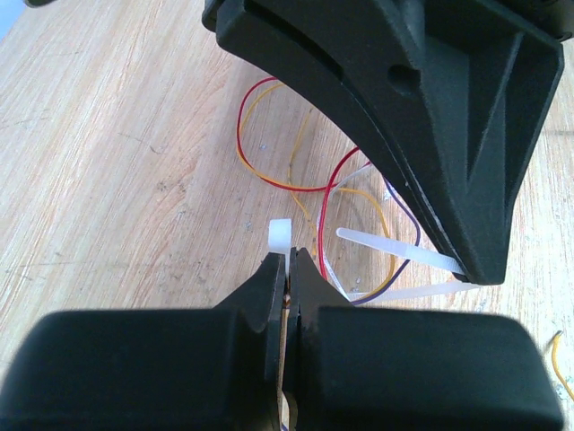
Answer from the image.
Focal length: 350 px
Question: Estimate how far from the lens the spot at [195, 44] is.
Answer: Roughly 367 millimeters

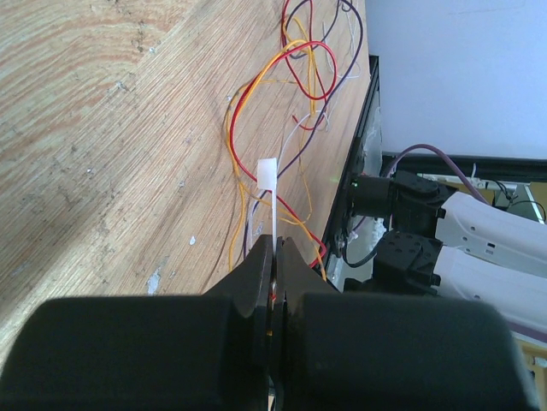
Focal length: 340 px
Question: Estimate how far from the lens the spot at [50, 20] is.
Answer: Roughly 112 millimeters

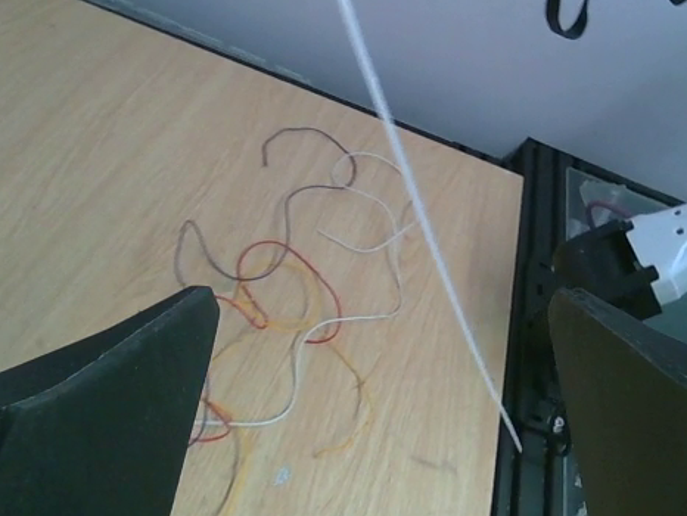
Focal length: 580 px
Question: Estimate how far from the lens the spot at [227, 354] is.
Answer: Roughly 488 millimeters

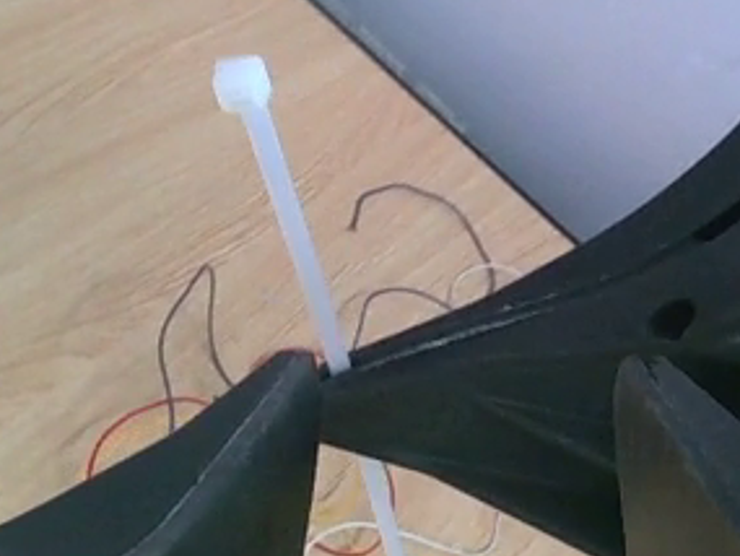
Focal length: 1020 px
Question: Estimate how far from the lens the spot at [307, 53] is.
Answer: Roughly 716 millimeters

